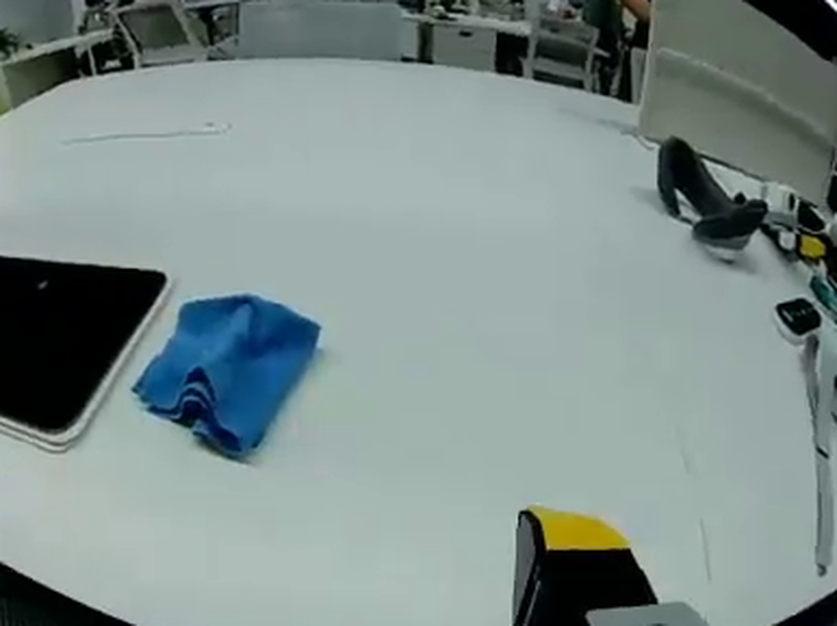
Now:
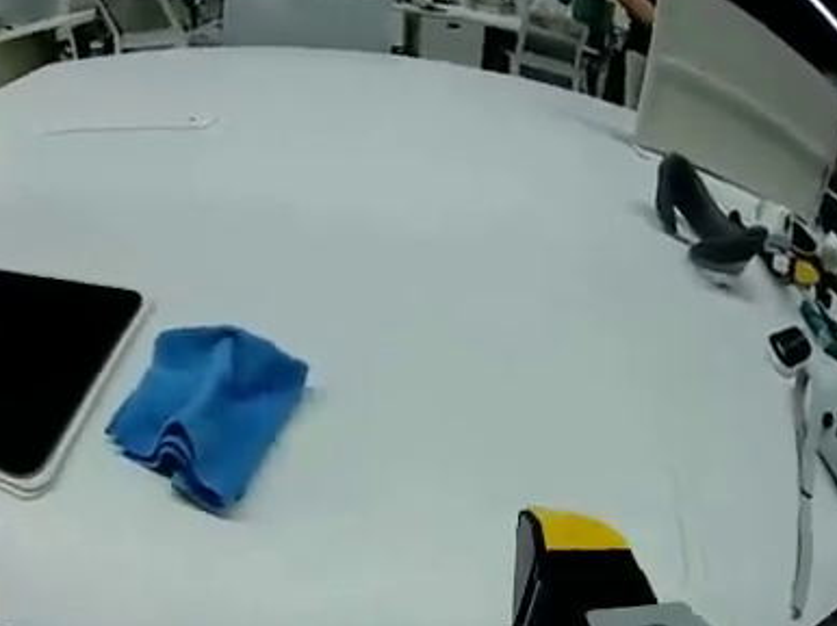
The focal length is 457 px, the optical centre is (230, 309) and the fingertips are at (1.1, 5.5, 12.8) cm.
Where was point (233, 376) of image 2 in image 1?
[249, 335]
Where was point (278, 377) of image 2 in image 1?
[291, 335]
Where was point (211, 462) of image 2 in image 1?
[230, 406]
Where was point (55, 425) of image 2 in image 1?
[85, 388]
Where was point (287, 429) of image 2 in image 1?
[301, 383]
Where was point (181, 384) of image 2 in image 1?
[202, 346]
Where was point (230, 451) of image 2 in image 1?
[248, 400]
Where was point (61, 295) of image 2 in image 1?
[90, 279]
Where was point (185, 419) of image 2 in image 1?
[206, 363]
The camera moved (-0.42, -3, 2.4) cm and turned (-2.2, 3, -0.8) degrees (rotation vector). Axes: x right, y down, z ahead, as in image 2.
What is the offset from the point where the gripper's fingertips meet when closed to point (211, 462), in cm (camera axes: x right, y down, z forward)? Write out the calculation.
In image 1: (230, 406)
Lens distortion: small
Corrected for the turn = (230, 406) rotated by (2.2, -3, 0.8) degrees = (205, 388)
Shift in y = 388 - 462 = -74 px
Pixels from centre = 388 - 309 = 79 px
Depth = (focal length * move down - pixels from centre * move ahead) / shift = (457 * (-3) - 79 * 2.4) / (-74) = (-1371 - 189.6) / (-74) = -1560.6 / (-74) = 21.1 cm
Right of the camera ~ -0.9 cm
Down from the camera ~ 7.4 cm
Offset = (right, down, depth) - fingertips = (-0.9, 7.4, 21.1) - (1.1, 5.5, 12.8) = (-2.0, 1.9, 8.3) cm
Between the fingers? no
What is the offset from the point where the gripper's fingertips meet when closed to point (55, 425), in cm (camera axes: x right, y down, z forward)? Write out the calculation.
In image 1: (85, 388)
Lens distortion: too large to triangulate
Depth by eye ~ 24.3 cm
Right of the camera ~ -10.0 cm
Down from the camera ~ 6.7 cm
Offset = (right, down, depth) - fingertips = (-10.0, 6.7, 24.3) - (1.1, 5.5, 12.8) = (-11.1, 1.2, 11.5) cm
Between the fingers? no
